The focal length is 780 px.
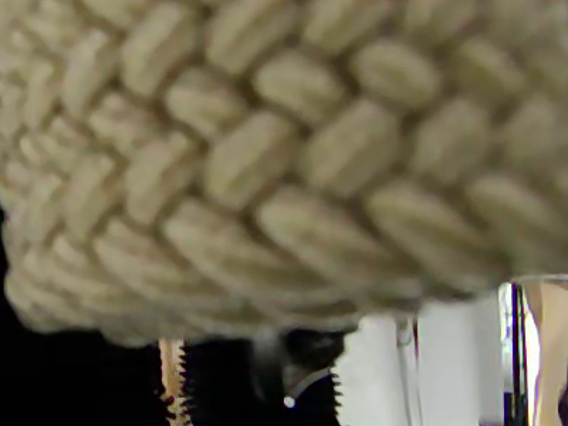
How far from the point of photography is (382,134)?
5.8 centimetres

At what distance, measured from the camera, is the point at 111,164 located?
0.196 ft

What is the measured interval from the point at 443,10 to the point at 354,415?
1.33m

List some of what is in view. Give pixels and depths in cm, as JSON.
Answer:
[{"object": "belt", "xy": [284, 30], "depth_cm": 5.9}]

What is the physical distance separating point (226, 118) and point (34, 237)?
0.02 m

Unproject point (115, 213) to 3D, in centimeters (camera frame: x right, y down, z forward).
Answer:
(-1.3, 0.0, 6.0)

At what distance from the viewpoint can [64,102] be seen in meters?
0.06

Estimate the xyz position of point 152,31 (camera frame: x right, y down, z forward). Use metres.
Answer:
(-0.010, -0.014, 0.059)

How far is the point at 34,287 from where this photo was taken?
6.4 cm

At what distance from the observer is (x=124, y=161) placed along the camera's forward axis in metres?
0.06

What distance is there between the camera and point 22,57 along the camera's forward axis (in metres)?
0.06

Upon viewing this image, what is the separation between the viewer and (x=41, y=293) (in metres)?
0.06

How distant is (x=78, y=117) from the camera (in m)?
0.06

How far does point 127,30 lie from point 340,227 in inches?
0.87

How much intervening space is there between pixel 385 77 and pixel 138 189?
0.77 inches
